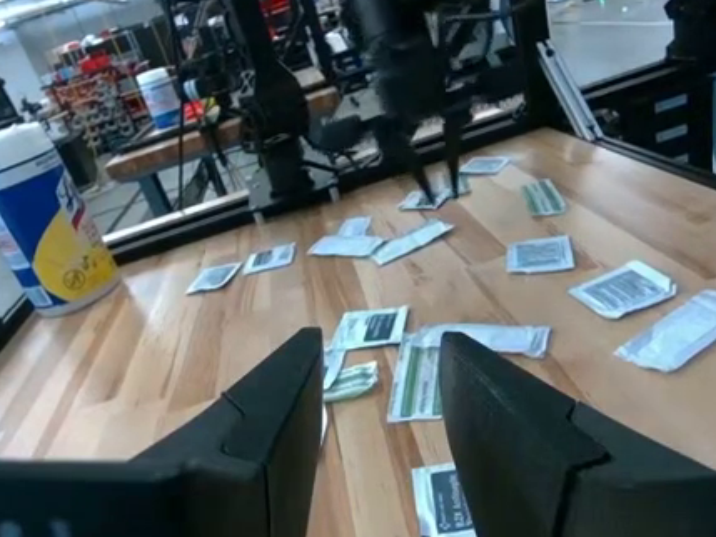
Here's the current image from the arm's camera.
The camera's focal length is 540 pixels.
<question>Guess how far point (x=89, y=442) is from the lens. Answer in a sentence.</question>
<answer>Point (x=89, y=442) is at a depth of 16.0 inches.</answer>
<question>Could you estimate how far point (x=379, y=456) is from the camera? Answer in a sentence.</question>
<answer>From the lens, point (x=379, y=456) is about 12.6 inches away.</answer>
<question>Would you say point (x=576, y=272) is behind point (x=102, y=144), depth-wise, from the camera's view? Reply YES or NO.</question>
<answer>NO.</answer>
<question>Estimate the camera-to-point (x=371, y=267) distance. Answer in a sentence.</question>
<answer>Along the camera's viewing axis, point (x=371, y=267) is 21.2 inches out.</answer>
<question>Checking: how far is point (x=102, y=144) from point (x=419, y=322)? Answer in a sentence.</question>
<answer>In the real scene, point (x=102, y=144) and point (x=419, y=322) are separated by 187.4 inches, point to point.</answer>
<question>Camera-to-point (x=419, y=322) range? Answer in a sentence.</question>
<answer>From where the picture was taken, point (x=419, y=322) is about 16.9 inches away.</answer>
